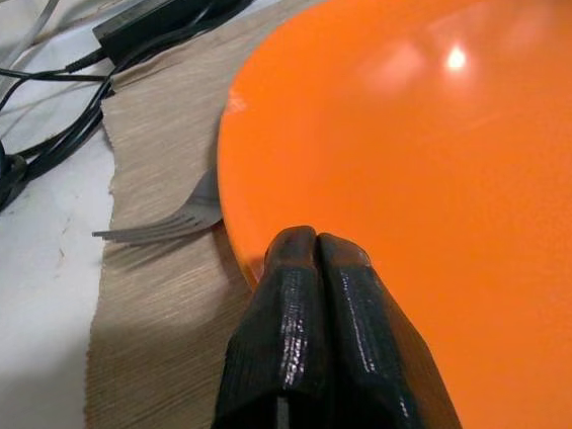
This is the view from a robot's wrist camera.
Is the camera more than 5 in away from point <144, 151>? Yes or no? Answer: Yes
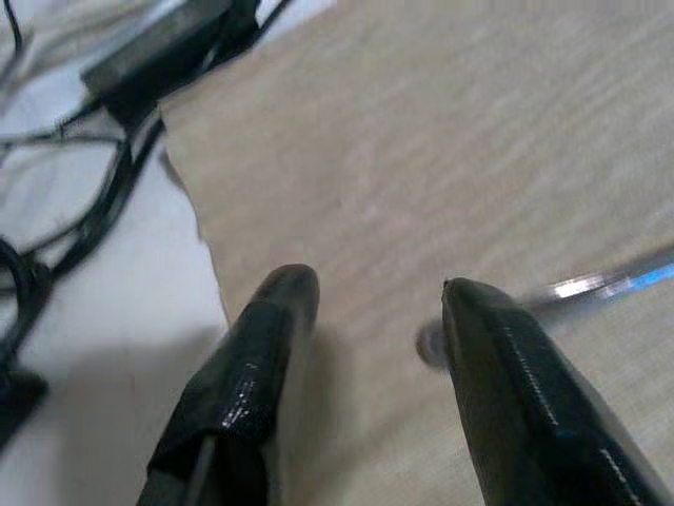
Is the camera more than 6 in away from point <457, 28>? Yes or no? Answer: Yes
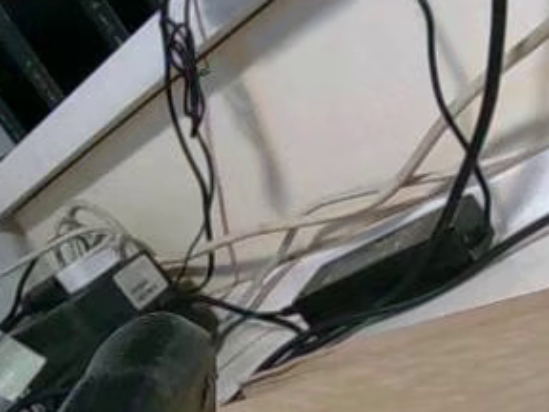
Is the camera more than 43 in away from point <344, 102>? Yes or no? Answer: No
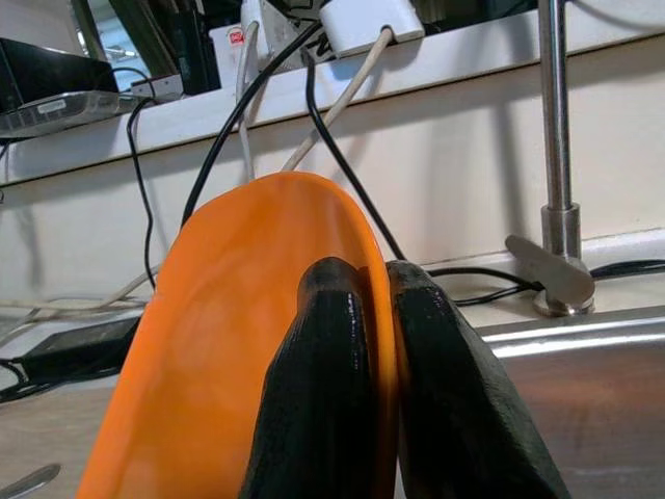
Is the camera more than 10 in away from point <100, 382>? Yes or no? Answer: Yes
